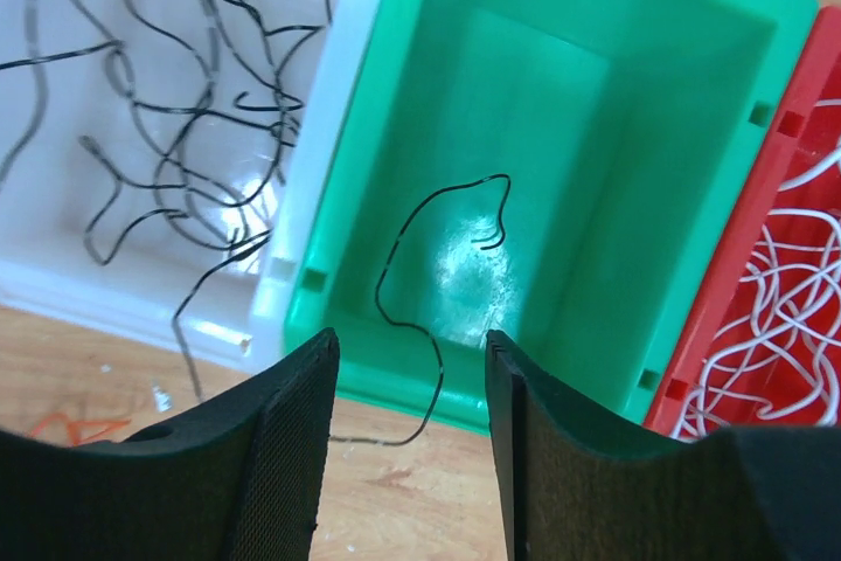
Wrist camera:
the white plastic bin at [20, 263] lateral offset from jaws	left by 14cm
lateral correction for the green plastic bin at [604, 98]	right
